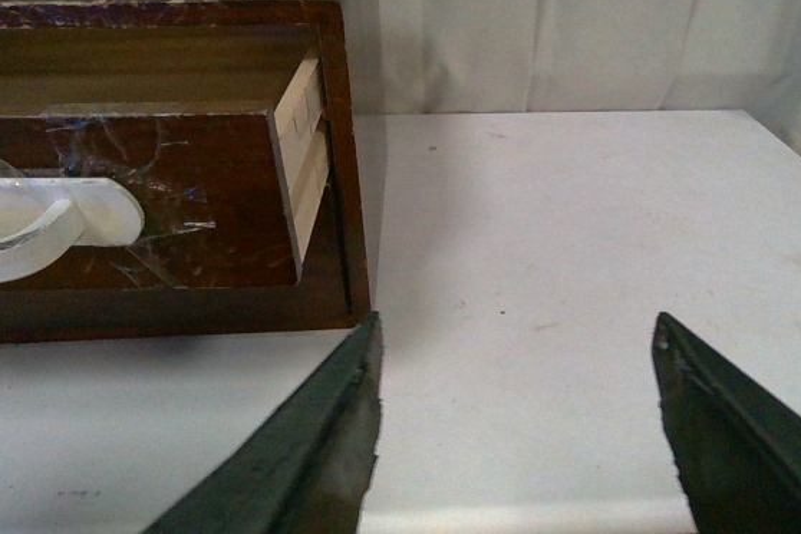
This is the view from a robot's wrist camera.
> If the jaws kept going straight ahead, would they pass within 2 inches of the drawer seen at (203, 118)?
no
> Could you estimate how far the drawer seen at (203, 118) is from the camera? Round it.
8 inches
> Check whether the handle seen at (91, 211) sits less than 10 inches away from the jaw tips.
yes
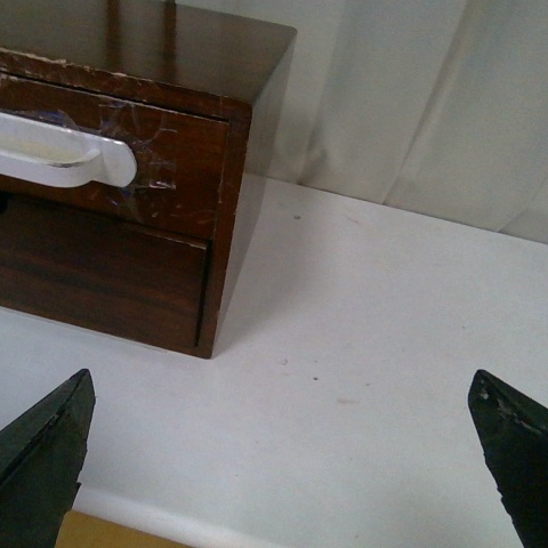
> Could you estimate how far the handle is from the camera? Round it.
10 inches
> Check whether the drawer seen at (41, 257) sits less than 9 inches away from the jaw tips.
no
